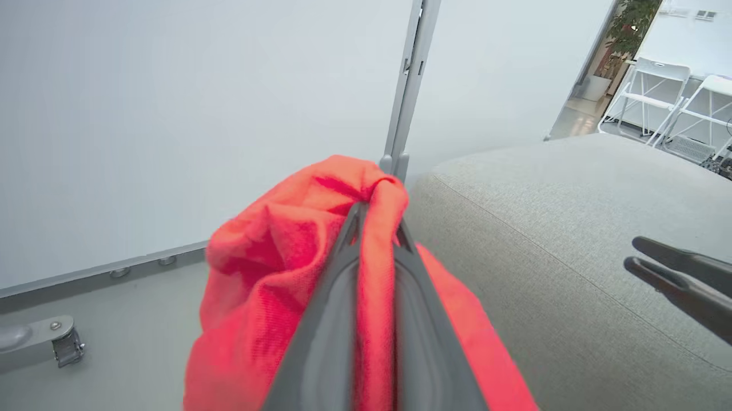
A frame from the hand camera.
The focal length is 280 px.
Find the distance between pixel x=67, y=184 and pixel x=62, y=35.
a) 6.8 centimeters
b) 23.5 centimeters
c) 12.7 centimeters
b
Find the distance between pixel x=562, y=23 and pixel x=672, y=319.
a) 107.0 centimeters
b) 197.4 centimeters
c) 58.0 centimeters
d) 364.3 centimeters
a
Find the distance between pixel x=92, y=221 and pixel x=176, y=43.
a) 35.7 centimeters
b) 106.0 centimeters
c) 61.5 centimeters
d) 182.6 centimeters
a
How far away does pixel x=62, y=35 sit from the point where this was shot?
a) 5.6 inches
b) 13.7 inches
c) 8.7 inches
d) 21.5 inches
b
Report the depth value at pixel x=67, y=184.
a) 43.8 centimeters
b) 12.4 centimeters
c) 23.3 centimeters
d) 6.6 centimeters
a
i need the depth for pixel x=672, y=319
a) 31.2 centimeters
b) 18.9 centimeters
a
